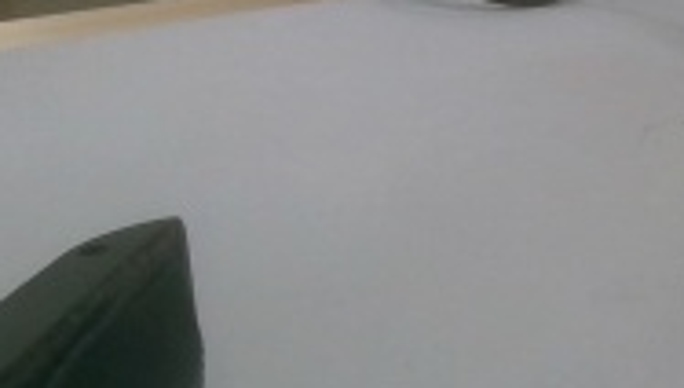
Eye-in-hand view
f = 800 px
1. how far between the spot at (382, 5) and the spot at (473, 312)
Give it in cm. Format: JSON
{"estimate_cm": 28.6}
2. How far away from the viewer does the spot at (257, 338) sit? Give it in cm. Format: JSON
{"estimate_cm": 22.4}
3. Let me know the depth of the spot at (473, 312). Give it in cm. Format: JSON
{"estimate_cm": 23.2}
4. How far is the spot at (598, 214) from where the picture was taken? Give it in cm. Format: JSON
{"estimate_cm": 28.0}
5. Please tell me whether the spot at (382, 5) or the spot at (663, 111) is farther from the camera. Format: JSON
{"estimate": "spot at (382, 5)"}
